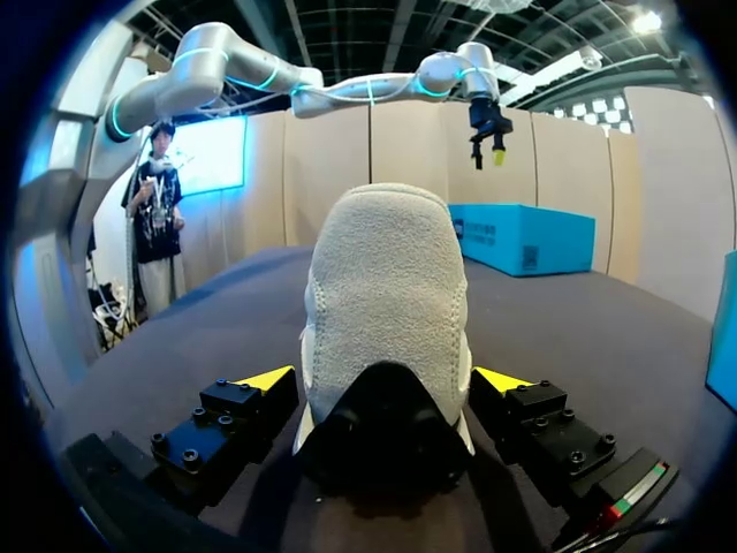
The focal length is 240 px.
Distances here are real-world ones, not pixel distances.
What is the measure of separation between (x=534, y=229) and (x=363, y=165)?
1437 mm

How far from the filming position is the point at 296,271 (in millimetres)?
498

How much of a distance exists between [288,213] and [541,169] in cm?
217.2

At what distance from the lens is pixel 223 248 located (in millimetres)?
1706

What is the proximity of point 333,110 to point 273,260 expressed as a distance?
47.7cm

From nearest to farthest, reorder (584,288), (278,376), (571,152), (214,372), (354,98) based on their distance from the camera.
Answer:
(278,376)
(214,372)
(584,288)
(354,98)
(571,152)

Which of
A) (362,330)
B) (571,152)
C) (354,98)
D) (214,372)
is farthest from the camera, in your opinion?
(571,152)

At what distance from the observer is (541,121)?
1.421m

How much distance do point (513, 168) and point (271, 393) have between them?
7.044ft

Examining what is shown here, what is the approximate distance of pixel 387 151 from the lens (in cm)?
154.9

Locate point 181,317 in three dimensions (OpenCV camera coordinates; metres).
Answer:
(-0.291, 0.049, 0.255)

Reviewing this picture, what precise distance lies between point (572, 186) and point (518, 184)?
0.538 meters

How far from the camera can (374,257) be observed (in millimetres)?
61

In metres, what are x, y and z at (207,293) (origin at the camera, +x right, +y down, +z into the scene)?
(-0.325, 0.018, 0.360)

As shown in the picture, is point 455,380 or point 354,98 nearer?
point 455,380

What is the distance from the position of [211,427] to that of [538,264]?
534 millimetres

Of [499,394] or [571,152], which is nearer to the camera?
[499,394]

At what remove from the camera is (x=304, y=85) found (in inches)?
19.63

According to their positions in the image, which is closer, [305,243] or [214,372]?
[214,372]

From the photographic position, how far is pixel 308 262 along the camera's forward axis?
58.7cm

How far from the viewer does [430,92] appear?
1.736 ft

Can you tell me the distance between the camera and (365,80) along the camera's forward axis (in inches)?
20.20

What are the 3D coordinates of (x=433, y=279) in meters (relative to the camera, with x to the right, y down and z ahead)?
(0.013, -0.001, 0.062)
